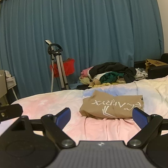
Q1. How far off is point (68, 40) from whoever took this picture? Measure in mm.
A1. 1673

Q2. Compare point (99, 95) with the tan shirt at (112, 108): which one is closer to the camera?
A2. tan shirt at (112, 108)

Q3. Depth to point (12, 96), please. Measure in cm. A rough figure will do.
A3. 184

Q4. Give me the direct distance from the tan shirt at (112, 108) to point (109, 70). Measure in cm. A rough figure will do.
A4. 101

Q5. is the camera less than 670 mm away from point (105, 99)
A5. Yep

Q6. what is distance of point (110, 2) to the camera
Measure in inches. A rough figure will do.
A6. 58

